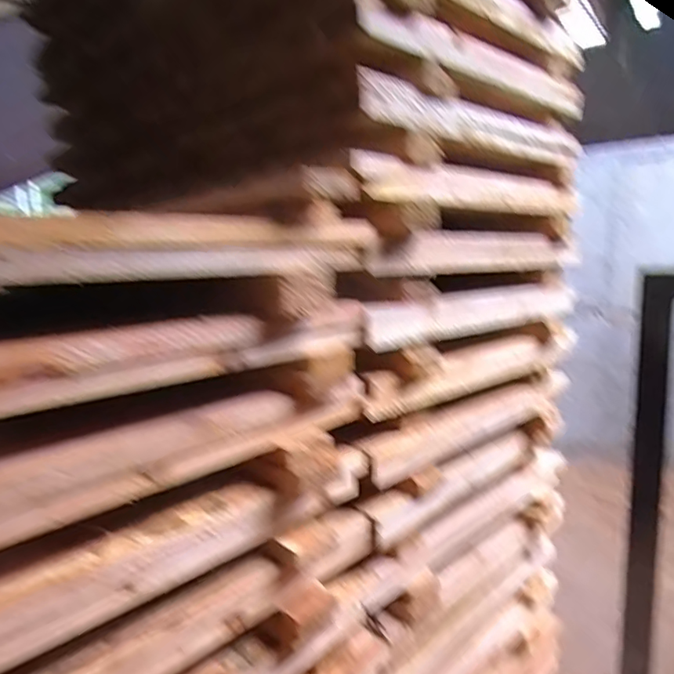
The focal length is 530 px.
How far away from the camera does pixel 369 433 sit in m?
0.58

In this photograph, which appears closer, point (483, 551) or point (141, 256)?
point (141, 256)

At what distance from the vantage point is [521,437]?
81.8 cm

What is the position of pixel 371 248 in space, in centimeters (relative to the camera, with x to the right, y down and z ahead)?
(3.4, -8.7, 51.4)

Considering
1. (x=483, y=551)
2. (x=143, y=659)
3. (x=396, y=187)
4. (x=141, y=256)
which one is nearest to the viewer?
(x=141, y=256)

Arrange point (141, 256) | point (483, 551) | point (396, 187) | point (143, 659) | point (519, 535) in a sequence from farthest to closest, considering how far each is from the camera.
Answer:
point (519, 535), point (483, 551), point (396, 187), point (143, 659), point (141, 256)

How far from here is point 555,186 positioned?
30.27 inches

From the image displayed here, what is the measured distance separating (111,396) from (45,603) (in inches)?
5.29

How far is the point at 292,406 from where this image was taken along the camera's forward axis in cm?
47.1

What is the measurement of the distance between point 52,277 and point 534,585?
0.89 meters

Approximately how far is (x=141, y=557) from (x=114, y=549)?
1.9 cm

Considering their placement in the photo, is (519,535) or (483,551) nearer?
(483,551)

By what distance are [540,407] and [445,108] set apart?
0.47 meters

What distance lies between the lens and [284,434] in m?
0.46

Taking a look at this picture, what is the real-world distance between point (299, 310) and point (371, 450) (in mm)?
215

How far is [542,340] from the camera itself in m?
0.80

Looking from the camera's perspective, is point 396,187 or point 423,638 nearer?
point 396,187

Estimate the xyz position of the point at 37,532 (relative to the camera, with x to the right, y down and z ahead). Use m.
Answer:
(-0.185, 0.121, 0.325)

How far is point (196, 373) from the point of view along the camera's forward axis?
0.40 meters

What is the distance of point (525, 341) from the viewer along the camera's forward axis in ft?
2.55

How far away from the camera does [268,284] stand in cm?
42.8

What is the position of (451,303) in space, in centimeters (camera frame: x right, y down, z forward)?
(13.7, -4.0, 62.8)

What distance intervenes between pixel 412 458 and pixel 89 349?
388 millimetres
